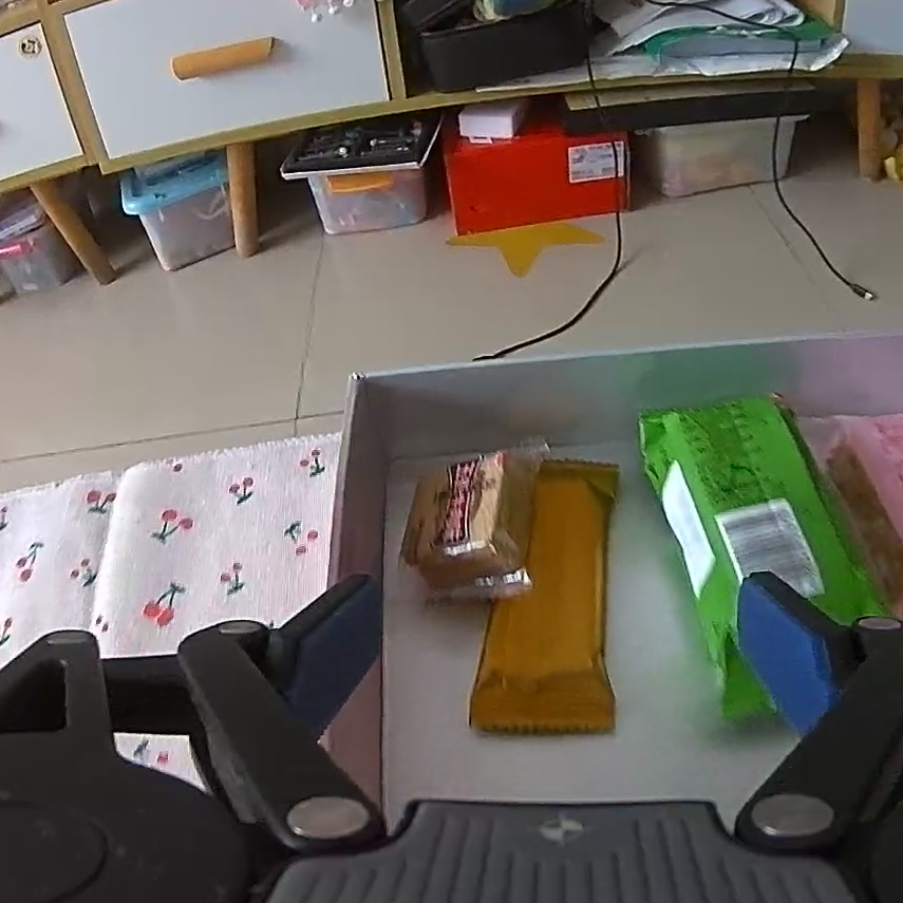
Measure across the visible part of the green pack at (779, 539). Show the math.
True size ≈ 4.8 cm
Endpoints: (685, 569), (840, 520)
Apparent size = √((840 − 685)² + (569 − 520)²) = 163 px
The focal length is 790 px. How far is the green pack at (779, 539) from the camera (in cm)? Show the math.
Depth = focal length × true size / apparent size = 790 × 4.8 / 163 = 23.3 cm
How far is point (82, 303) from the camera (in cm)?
93.5
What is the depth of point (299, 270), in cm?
94.7
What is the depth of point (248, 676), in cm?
8.4
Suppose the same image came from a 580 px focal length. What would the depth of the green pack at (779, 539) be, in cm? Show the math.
Depth = focal length × true size / apparent size = 580 × 4.8 / 163 = 17.1 cm
